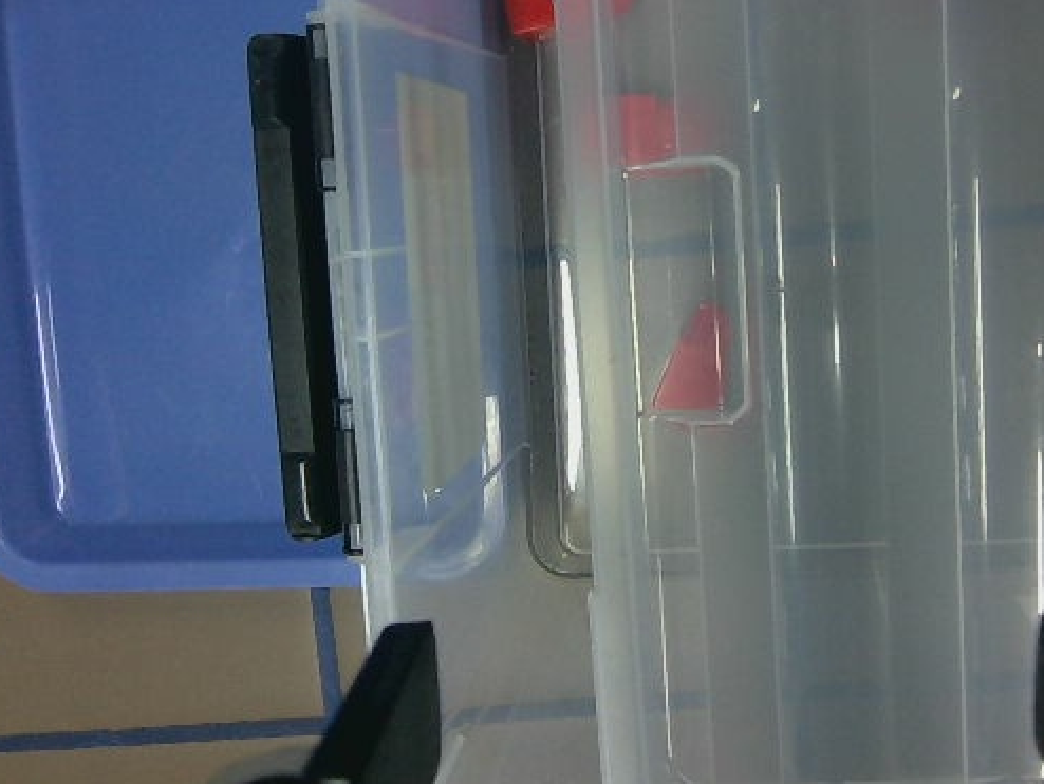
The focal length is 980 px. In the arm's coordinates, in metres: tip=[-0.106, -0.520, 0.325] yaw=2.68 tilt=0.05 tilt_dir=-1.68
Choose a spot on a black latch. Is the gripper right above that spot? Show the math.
Black latch: pixel (290, 66)
Where the gripper would land: (697, 361)
Offset right in the image ≈ -0.134 m
Offset up in the image ≈ 0.122 m
Image right, in the arm's axes = (cos(yaw), sin(yaw)) = (cos(2.68), sin(2.68)) = (-0.895, 0.445)
Image up, in the arm's axes = (-sin(yaw), cos(yaw)) = (-0.445, -0.895)
Move = offset right × image right + offset up × image up = -0.134 × (-0.895, 0.445) + 0.122 × (-0.445, -0.895) = (0.066, -0.169) m
Goal = tip + move = (-0.106, -0.520) + (0.066, -0.169) = (-0.040, -0.689) m
Length of the move = √(0.066² + (-0.169)²) = 0.181 m
Lined up (within 0.02 m)? 0.181 ≥ 0.02, so no
